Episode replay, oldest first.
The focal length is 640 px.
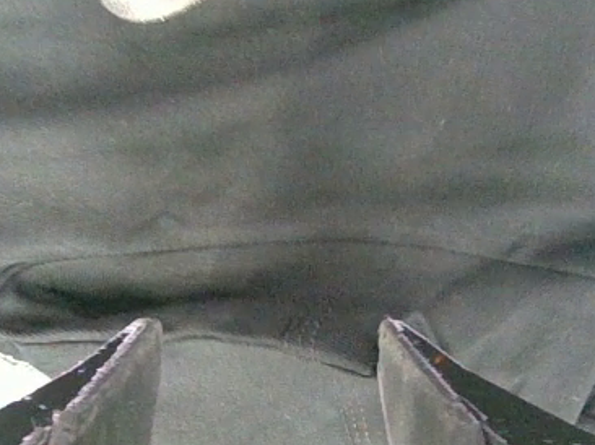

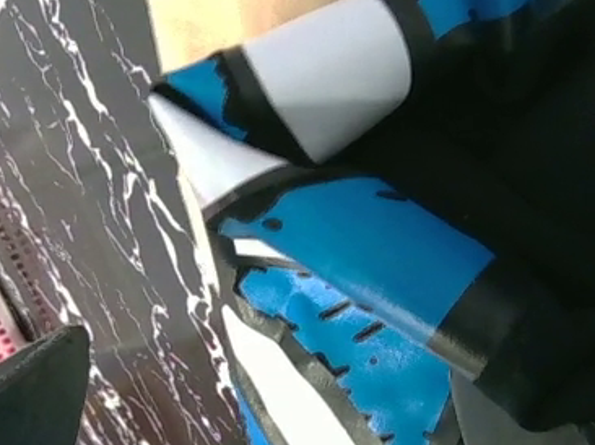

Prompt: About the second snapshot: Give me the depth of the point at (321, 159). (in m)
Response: 0.118 m

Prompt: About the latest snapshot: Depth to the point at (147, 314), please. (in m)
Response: 0.399 m

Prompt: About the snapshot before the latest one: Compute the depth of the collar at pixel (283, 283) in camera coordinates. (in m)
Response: 0.175 m

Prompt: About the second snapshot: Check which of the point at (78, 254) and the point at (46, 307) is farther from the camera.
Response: the point at (46, 307)

